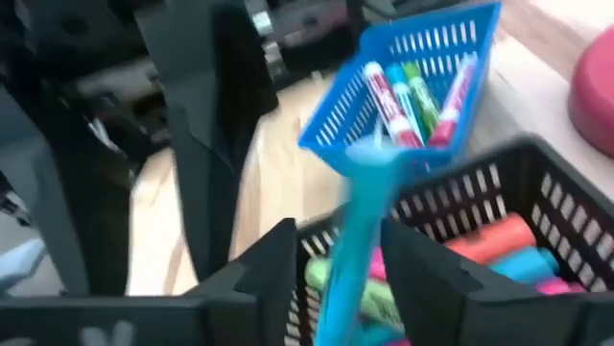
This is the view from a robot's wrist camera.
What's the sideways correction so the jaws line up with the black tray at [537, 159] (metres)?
right: 0.097 m

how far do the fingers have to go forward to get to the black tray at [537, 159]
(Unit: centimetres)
~4.3 cm

